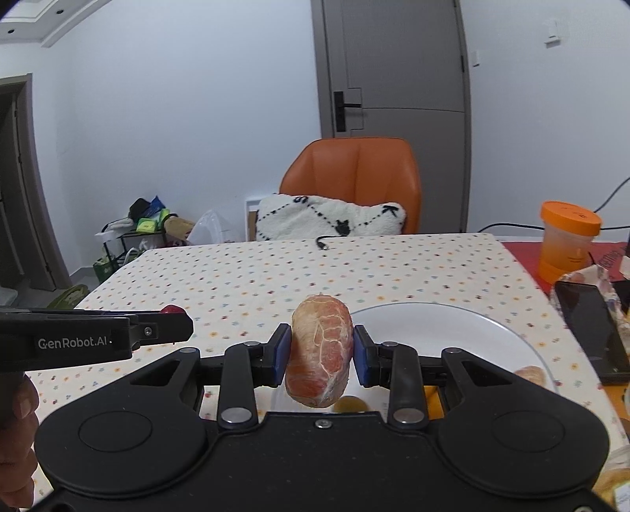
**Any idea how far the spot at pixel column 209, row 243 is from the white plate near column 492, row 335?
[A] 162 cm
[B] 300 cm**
A

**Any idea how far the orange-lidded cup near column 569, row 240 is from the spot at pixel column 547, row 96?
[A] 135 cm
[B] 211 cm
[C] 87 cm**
C

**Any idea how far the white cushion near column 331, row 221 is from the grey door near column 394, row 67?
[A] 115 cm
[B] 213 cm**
A

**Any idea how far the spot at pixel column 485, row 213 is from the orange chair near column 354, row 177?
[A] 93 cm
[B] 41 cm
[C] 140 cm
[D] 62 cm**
A

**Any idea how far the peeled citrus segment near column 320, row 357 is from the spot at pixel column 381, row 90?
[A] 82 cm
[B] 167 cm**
B

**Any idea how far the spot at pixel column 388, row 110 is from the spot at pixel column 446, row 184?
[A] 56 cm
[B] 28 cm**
A

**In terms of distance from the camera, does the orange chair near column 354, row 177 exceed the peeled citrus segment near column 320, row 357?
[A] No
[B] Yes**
B

